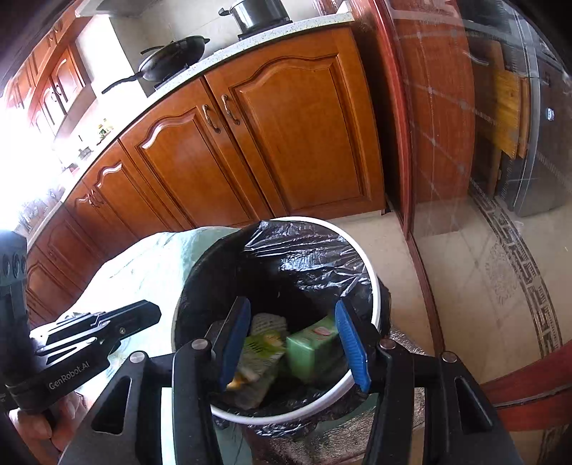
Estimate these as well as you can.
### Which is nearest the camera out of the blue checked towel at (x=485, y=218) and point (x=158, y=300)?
can't see any blue checked towel

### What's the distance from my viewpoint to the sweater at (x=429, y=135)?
no sweater visible

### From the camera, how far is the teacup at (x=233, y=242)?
not in view

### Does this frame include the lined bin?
yes

